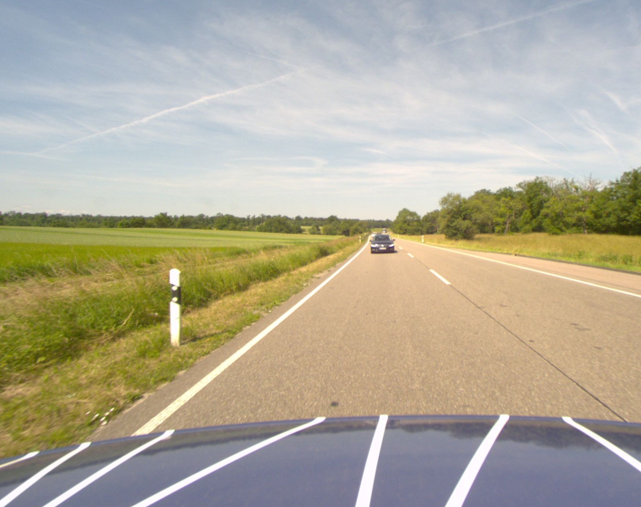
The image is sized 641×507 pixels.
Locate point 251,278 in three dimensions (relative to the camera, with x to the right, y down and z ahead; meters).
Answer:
(-2.13, 0.80, 12.48)

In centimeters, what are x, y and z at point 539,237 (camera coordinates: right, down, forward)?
(3411, -244, 5023)

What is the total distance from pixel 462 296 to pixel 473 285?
1895 mm

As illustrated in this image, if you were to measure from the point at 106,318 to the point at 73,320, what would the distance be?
1.60 feet

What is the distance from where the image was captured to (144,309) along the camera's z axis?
735 cm

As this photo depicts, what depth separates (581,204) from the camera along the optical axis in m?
64.4

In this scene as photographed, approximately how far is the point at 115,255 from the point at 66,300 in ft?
51.2

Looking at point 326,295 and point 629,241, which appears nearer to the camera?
point 326,295

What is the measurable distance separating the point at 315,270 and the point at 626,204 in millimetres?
69029

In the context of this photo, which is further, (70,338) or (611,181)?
(611,181)

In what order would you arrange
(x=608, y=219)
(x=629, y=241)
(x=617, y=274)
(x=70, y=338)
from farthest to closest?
(x=608, y=219), (x=629, y=241), (x=617, y=274), (x=70, y=338)

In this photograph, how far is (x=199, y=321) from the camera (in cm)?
809

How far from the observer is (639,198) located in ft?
179

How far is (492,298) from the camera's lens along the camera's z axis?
26.6 feet

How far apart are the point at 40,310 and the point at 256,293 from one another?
536 centimetres

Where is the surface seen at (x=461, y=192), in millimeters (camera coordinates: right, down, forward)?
(23338, -9915, 54909)

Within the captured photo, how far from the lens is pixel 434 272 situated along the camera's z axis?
1341 cm

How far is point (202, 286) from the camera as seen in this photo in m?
9.97

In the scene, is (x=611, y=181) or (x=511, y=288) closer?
(x=511, y=288)

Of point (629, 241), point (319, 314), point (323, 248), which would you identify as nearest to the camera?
point (319, 314)

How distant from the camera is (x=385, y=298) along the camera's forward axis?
29.1ft

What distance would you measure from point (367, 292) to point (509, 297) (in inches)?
148

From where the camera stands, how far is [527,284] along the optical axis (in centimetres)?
986
